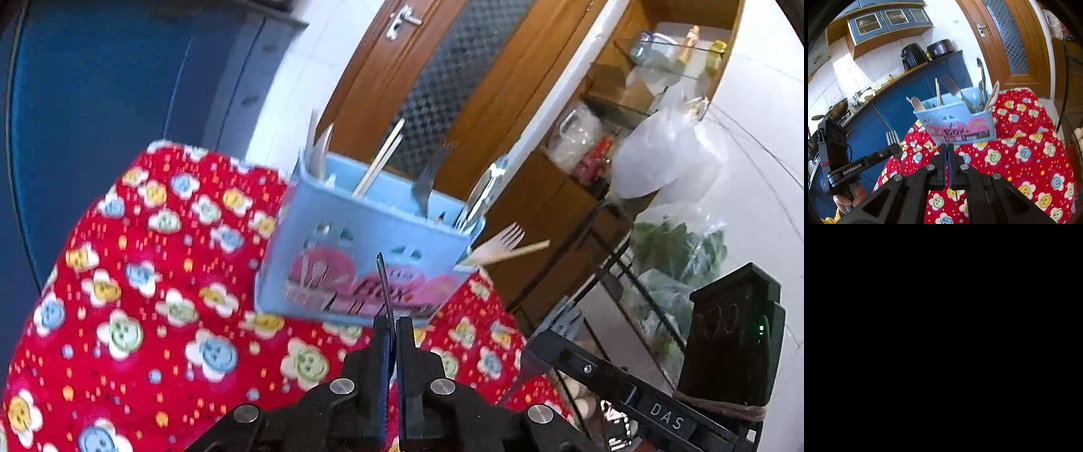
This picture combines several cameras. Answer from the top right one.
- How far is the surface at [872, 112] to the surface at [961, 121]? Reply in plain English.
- Straight-line distance, the surface at [872, 112] to the surface at [961, 121]: 22.9 inches.
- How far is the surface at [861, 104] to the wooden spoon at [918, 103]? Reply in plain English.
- Straight-line distance, the surface at [861, 104] to the wooden spoon at [918, 103]: 33.4 inches.
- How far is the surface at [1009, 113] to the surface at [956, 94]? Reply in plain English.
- Straight-line distance, the surface at [1009, 113] to the surface at [956, 94]: 7.8 inches.
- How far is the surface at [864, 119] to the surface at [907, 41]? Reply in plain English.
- Straight-line distance, the surface at [864, 119] to the surface at [907, 41]: 49.7 inches.
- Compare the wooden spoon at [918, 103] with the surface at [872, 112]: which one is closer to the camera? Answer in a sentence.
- Measured from the camera, the closer of the wooden spoon at [918, 103] and the surface at [872, 112] is the wooden spoon at [918, 103].
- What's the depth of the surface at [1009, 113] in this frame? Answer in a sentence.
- In this image, the depth of the surface at [1009, 113] is roughly 12.2 inches.
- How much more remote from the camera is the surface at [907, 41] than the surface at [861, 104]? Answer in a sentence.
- The depth of the surface at [907, 41] minus the depth of the surface at [861, 104] comes out to 14.7 inches.
